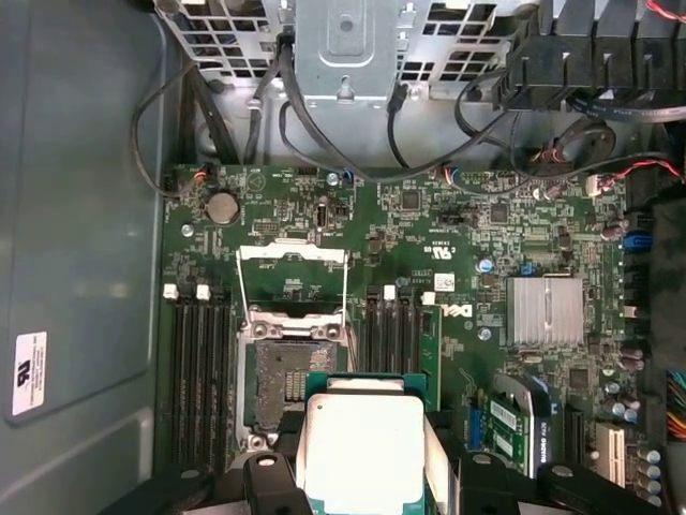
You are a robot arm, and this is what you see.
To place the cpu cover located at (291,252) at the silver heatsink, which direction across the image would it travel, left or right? Right.
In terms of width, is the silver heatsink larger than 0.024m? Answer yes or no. Yes.
